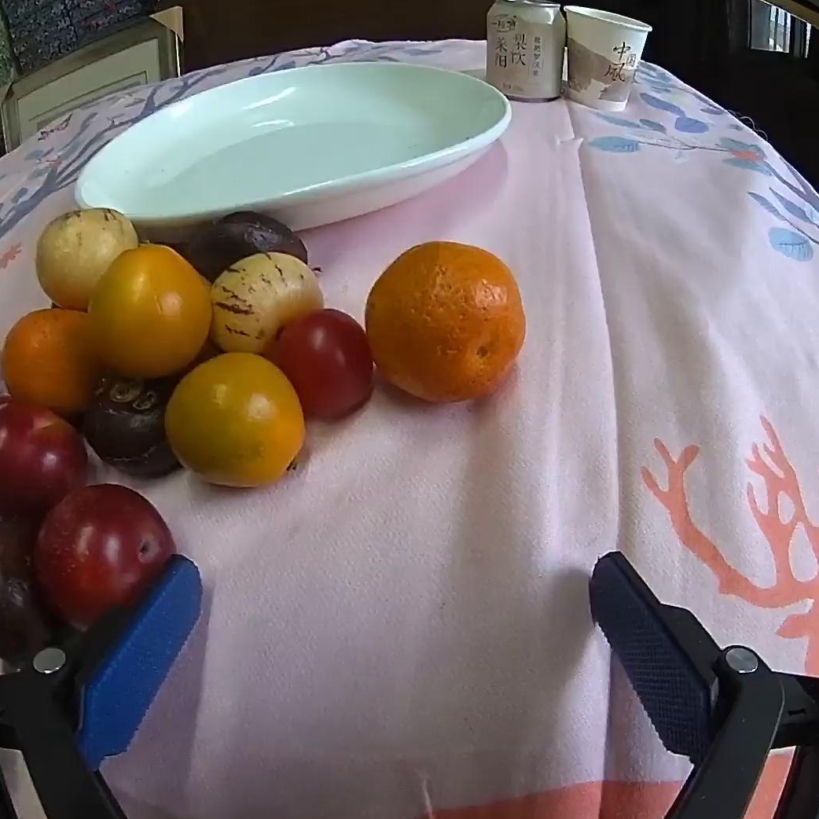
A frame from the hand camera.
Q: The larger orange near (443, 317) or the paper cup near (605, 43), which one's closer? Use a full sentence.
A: Measured from the camera, the closer of the paper cup near (605, 43) and the larger orange near (443, 317) is the larger orange.
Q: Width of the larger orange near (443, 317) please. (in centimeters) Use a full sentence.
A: A grasp on the larger orange near (443, 317) requires a jaw opening of about 4.4 cm.
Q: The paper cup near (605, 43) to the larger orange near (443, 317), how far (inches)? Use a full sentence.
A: The Euclidean distance from the paper cup near (605, 43) to the larger orange near (443, 317) measures 12.9 in.
